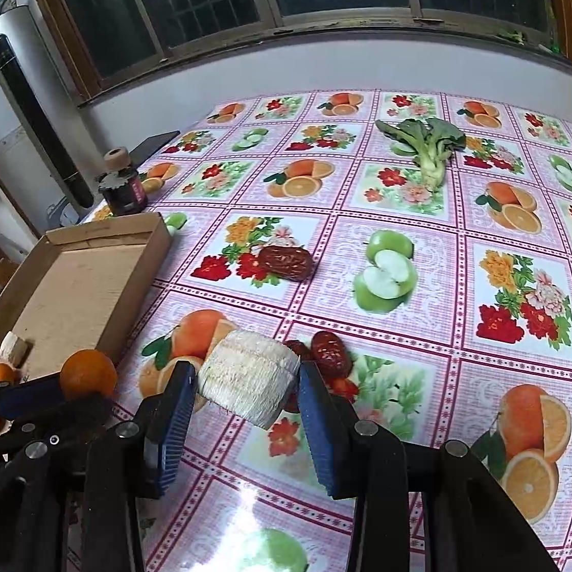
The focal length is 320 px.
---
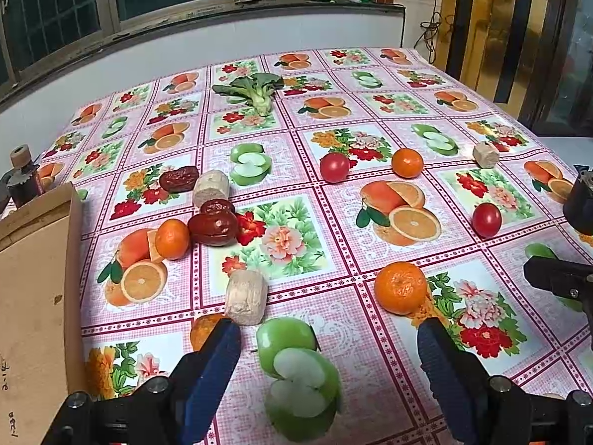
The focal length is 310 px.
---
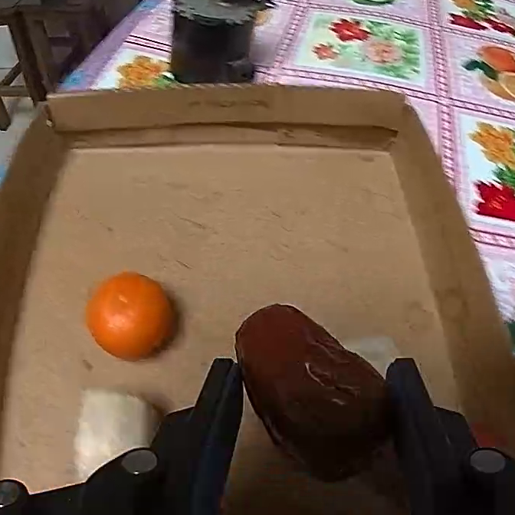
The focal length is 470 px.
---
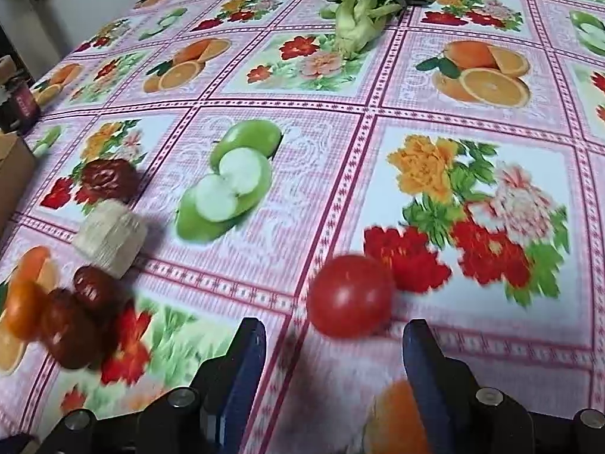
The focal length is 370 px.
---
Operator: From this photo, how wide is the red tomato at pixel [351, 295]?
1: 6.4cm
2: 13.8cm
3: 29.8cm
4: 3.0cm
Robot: 4
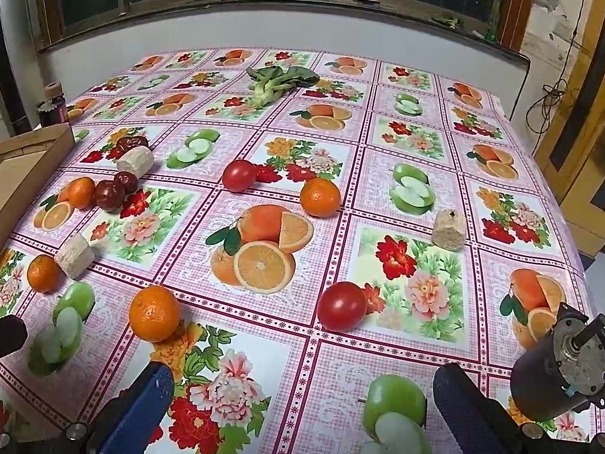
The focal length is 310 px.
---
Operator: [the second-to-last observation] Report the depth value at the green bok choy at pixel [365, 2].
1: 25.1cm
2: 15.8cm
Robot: 1
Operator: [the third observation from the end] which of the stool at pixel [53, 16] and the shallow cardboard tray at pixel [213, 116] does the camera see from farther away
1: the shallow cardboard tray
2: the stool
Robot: 2
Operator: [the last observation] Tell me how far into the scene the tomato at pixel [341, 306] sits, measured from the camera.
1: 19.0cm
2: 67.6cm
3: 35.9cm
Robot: 1
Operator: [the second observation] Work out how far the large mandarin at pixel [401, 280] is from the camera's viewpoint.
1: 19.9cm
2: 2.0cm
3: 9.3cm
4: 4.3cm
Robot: 1
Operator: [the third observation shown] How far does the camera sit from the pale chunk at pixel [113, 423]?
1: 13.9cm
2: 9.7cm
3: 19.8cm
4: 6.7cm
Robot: 1
